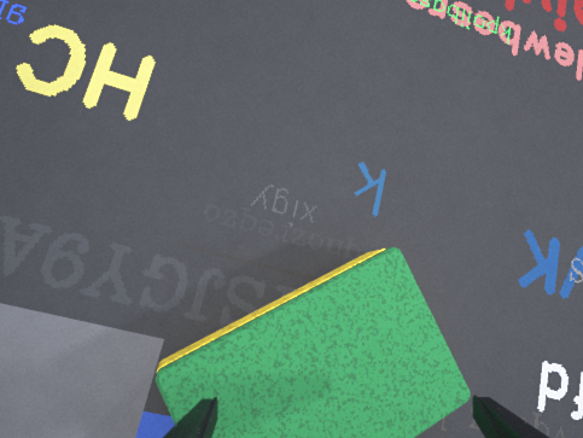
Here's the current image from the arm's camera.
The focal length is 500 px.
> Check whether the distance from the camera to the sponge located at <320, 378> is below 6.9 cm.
Nope.
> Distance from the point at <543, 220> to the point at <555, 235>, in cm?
0.9 cm.
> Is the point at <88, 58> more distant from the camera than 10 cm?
Yep.
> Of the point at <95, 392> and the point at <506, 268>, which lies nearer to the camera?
The point at <95, 392>.
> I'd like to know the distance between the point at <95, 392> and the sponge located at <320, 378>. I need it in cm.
7.4 cm.
